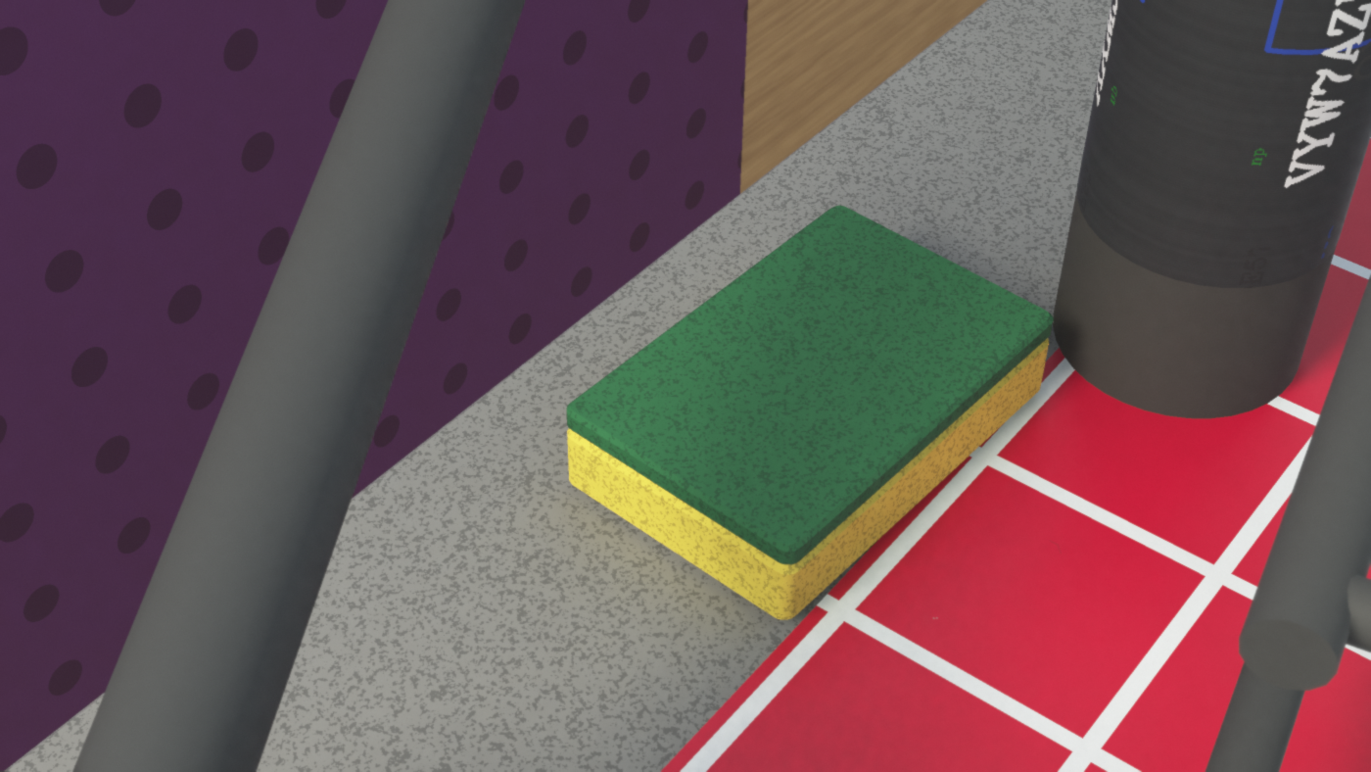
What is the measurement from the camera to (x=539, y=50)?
0.899 meters

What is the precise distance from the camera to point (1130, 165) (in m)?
0.423

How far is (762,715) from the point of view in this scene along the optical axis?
39.2 centimetres

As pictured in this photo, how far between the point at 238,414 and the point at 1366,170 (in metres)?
0.360

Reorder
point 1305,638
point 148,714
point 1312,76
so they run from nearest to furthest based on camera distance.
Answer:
point 1305,638 < point 148,714 < point 1312,76

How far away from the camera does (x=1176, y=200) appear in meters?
0.418

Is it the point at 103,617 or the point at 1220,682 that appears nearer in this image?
the point at 1220,682

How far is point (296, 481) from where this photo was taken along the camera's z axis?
0.881 ft

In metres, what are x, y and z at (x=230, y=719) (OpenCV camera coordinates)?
(-0.058, 0.043, 0.250)

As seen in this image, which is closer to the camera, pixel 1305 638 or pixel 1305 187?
pixel 1305 638

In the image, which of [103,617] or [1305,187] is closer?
[1305,187]

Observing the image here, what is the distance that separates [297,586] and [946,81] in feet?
1.116

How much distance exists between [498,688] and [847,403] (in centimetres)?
9.7

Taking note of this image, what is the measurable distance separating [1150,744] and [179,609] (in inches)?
8.32

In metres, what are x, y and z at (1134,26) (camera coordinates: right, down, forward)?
(0.094, -0.075, 0.406)

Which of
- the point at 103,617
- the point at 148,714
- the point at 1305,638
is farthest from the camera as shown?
the point at 103,617

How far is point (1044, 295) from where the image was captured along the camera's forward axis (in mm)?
489

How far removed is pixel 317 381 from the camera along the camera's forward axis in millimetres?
278

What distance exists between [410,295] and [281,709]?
12.9 centimetres

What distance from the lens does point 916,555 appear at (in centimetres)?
42.4

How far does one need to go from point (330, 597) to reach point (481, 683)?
0.041 meters

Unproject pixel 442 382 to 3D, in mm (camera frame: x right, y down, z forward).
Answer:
(-119, -2, 955)

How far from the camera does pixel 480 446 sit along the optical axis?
0.447 metres
